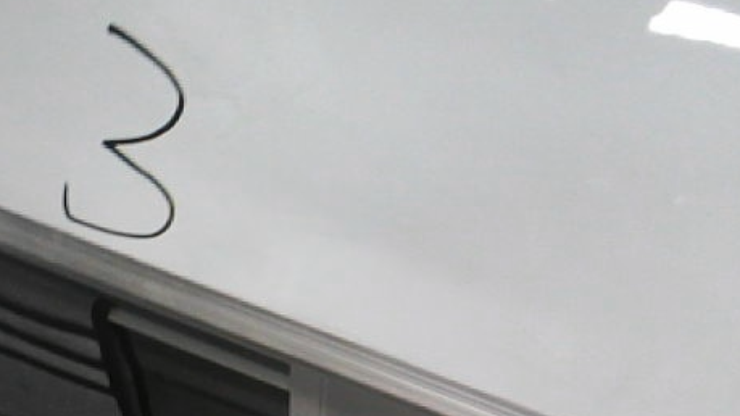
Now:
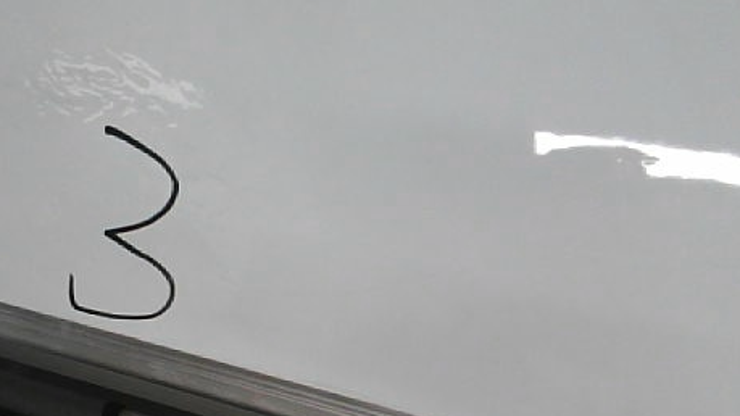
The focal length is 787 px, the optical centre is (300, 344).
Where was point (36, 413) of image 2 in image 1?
[24, 301]
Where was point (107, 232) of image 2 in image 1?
[105, 143]
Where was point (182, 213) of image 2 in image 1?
[186, 132]
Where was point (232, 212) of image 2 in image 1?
[239, 137]
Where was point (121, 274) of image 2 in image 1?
[119, 189]
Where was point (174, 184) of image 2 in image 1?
[180, 99]
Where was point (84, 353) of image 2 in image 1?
[78, 265]
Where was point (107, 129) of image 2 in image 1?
[109, 29]
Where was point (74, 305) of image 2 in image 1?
[68, 215]
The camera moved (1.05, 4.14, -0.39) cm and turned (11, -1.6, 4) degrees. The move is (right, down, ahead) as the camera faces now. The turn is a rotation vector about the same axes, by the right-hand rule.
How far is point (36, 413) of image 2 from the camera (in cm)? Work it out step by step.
Same point in image 1: (24, 301)
Lens distortion: small
With the camera's turn undone = (24, 301) rotated by (-11, 1.6, -4) degrees = (49, 471)
Shift in y = 471 − 413 = 58 px
Pixels from centre = 471 − 344 = 127 px
Depth = (focal length × move down − pixels from centre × move ahead) ÷ shift = (787 × 4.14 − 127 × (-0.39)) ÷ 58 = (3258.18 − (-49.53)) ÷ 58 = 3307.71 ÷ 58 = 57.0 cm
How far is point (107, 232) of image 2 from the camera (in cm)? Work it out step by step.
Same point in image 1: (105, 143)
Lens distortion: small
With the camera's turn undone = (105, 143) rotated by (-11, 1.6, -4) degrees = (125, 312)
Shift in y = 312 − 232 = 80 px
Pixels from centre = 312 − 344 = -32 px
Depth = (focal length × move down − pixels from centre × move ahead) ÷ shift = (787 × 4.14 − (-32) × (-0.39)) ÷ 80 = (3258.18 − 12.48) ÷ 80 = 3245.7 ÷ 80 = 40.6 cm
